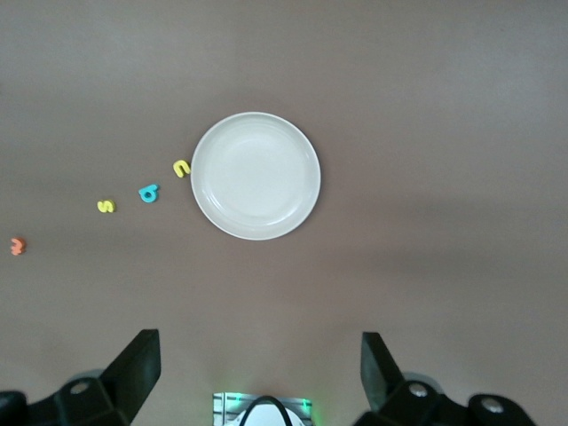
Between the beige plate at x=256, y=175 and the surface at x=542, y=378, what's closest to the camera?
It looks like the beige plate at x=256, y=175 is nearer.
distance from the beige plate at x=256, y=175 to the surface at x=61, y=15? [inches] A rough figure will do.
14 inches or so.
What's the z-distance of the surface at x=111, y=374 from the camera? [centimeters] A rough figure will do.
Estimated at 11 centimeters.
